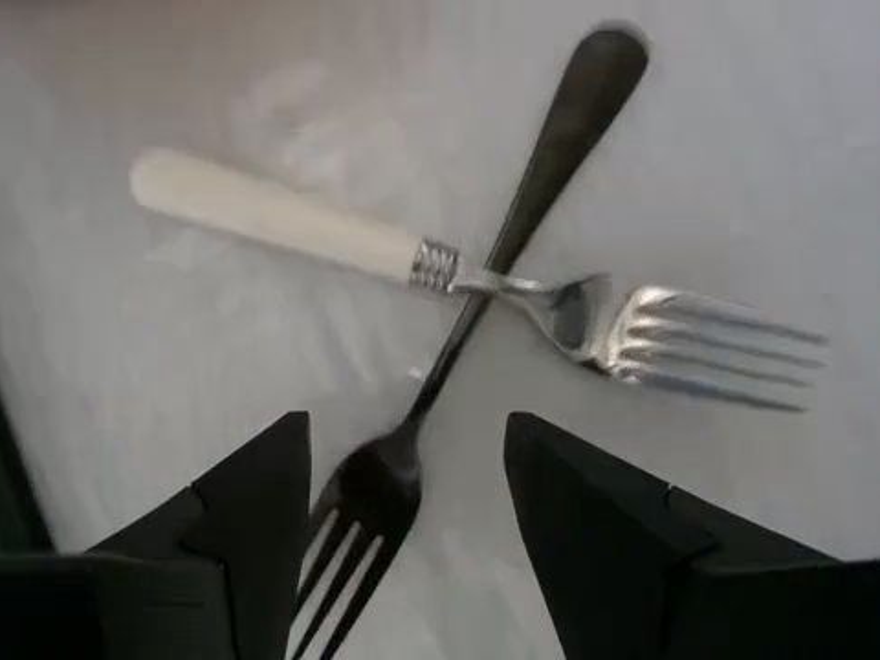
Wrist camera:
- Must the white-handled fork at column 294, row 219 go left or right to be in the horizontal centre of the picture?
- Right
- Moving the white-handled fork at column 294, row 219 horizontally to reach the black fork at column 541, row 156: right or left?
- Right
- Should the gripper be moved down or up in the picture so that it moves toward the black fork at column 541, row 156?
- Up
